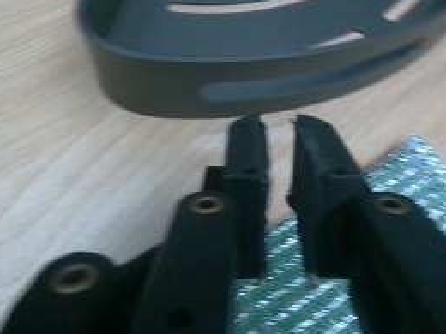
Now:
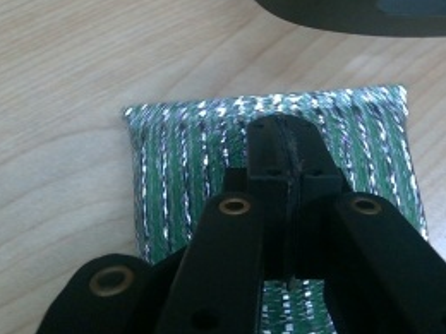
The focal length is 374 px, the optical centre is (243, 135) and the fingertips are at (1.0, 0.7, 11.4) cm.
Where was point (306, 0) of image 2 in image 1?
[145, 97]
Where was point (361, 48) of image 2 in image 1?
[202, 130]
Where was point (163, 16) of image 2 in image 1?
[24, 120]
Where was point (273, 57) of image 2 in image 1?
[124, 146]
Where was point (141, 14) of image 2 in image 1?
[3, 120]
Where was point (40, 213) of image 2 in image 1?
out of view
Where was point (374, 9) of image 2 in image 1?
[201, 99]
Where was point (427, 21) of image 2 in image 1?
[251, 102]
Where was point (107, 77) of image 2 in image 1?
out of view
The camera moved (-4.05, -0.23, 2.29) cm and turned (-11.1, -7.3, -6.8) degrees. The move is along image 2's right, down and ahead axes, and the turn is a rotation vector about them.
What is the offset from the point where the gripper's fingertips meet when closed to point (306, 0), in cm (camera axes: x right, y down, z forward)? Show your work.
In image 1: (145, 97)
Lens distortion: small
Without the rotation = (145, 97) rotated by (11.1, 7.3, 6.8) degrees = (201, 14)
Shift in x = 201 − 306 = -105 px
Pixels from centre = 201 − 243 = -42 px
Depth = (focal length × move right − pixels from centre × move ahead) ÷ shift = (374 × (-4.05) − (-42) × 2.29) ÷ (-105) = (-1514.7 − (-96.18)) ÷ (-105) = -1418.52 ÷ (-105) = 13.5 cm
Right of the camera = (x − centre x) × depth ÷ focal length = (306 − 243) × 13.5 ÷ 374 = 2.3 cm
Down from the camera = (y − centre y) × depth ÷ focal length = (0 − 135) × 13.5 ÷ 374 = -4.9 cm
Offset = (right, down, depth) − fingertips = (2.3, -4.9, 13.5) − (1.0, 0.7, 11.4) = (1.3, -5.6, 2.1) cm
Would closing now pinch that exact spot? no
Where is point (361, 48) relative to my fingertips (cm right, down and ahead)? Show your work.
In image 1: (202, 130)
Lens distortion: small
Without the rotation = (202, 130) rotated by (11.1, 7.3, 6.8) degrees = (255, 55)
Shift in x = 255 − 361 = -106 px
Pixels from centre = 255 − 243 = 12 px
Depth = (focal length × move right − pixels from centre × move ahead) ÷ shift = (374 × (-4.05) − 12 × 2.29) ÷ (-106) = (-1514.7 − 27.48) ÷ (-106) = -1542.18 ÷ (-106) = 14.5 cm
Right of the camera = (x − centre x) × depth ÷ focal length = (361 − 243) × 14.5 ÷ 374 = 4.6 cm
Down from the camera = (y − centre y) × depth ÷ focal length = (48 − 135) × 14.5 ÷ 374 = -3.4 cm
Offset = (right, down, depth) − fingertips = (4.6, -3.4, 14.5) − (1.0, 0.7, 11.4) = (3.6, -4.1, 3.1) cm
Would closing now pinch that exact spot? no
